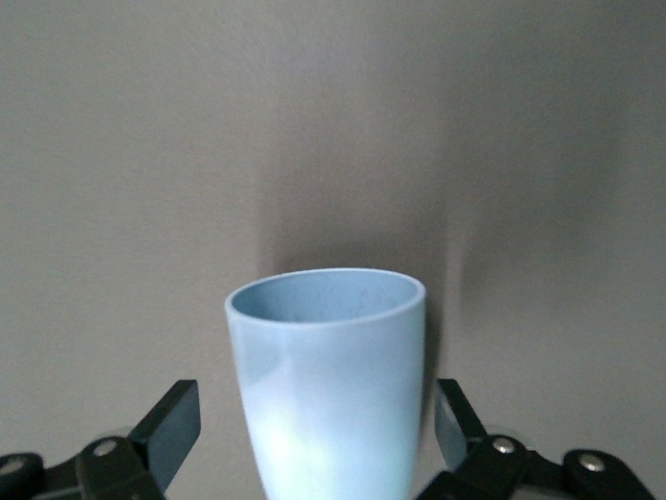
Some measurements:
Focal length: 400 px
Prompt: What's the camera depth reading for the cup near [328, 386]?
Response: I'd say 5.3 in.

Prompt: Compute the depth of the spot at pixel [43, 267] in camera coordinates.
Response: Its depth is about 8.4 in.

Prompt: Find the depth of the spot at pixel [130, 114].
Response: The spot at pixel [130, 114] sits about 8.0 in away.

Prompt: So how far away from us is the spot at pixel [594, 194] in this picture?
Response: Somewhere near 7.5 in.

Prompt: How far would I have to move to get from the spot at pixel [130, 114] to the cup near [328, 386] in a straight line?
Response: Best guess: 6.7 in.

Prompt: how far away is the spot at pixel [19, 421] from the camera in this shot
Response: About 8.6 in.

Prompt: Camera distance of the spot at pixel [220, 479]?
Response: Looks like 8.3 in.

